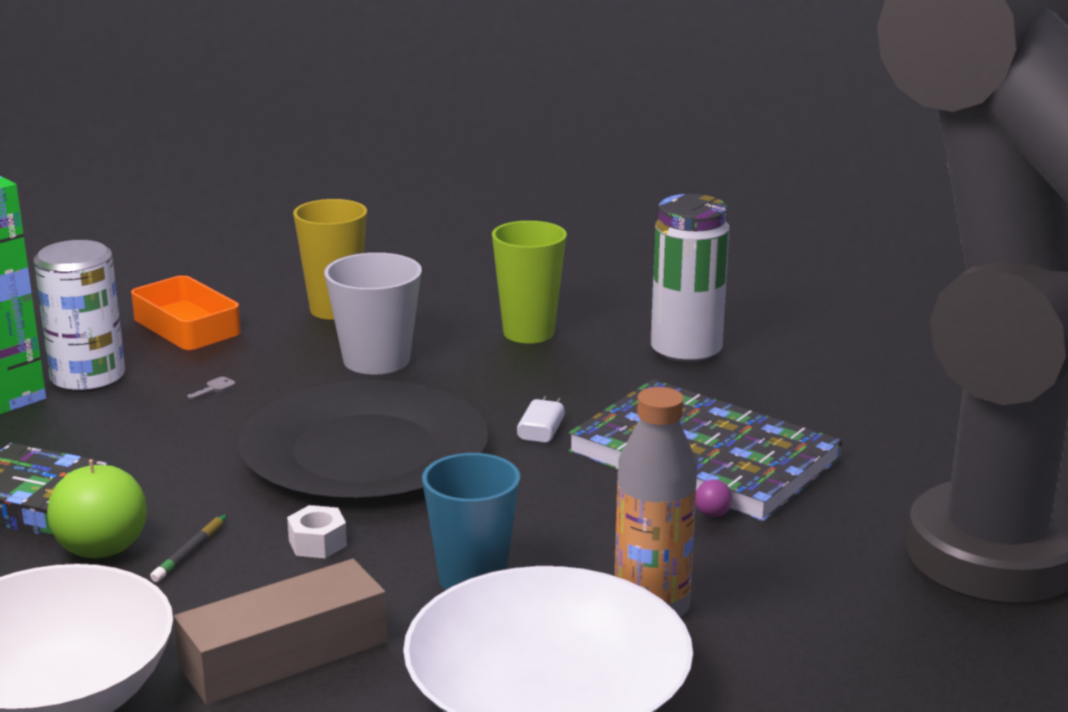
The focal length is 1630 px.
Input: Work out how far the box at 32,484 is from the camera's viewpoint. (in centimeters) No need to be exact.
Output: 124 cm
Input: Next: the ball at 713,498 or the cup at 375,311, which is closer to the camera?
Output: The ball
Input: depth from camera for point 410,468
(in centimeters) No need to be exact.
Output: 131 cm
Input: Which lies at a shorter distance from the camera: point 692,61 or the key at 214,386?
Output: The key at 214,386
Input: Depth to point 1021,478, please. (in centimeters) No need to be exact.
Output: 113 cm
